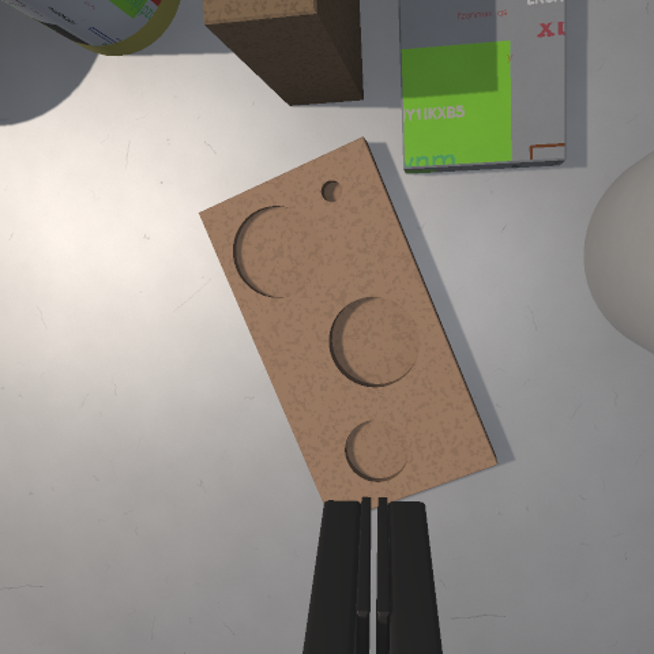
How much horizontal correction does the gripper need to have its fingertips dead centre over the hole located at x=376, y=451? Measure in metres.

About 0.047 metres.

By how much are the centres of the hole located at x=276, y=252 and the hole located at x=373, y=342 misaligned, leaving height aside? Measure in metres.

About 0.062 metres.

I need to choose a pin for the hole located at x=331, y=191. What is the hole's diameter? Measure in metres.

About 0.010 metres.

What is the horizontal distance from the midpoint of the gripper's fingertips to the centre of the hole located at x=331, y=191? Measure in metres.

About 0.090 metres.

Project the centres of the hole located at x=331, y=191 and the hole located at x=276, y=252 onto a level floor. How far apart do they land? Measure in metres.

About 0.038 metres.

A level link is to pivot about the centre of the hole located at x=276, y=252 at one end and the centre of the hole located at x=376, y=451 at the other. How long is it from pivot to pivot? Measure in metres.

About 0.105 metres.

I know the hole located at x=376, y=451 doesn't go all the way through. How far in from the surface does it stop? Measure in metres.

About 0.005 metres.

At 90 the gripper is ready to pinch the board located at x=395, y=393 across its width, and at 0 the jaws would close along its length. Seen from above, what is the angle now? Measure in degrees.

About 67 degrees.

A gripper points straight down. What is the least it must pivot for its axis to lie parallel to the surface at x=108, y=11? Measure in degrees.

About 0 degrees.

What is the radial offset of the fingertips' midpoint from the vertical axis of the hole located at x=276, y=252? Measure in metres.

About 0.086 metres.

